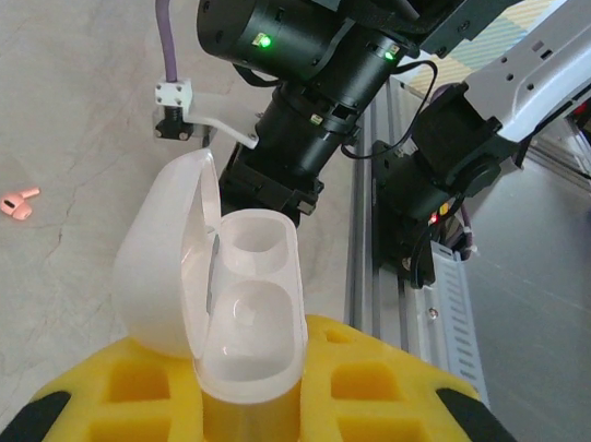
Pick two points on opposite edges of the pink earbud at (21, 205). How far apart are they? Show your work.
Real size ~ 2.0 cm
Opposite edges: (18, 192), (24, 219)
Apparent size = sqrt((24 - 18)**2 + (219 - 192)**2) = 28 px
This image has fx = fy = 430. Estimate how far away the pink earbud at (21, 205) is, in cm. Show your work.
Depth = focal length * real size / apparent size = 430 * 2.0 / 28 = 30.7 cm
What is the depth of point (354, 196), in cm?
47.7
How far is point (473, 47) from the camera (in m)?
0.673
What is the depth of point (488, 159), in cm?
38.6
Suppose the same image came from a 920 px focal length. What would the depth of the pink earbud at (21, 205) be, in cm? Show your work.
Depth = focal length * real size / apparent size = 920 * 2.0 / 28 = 65.7 cm
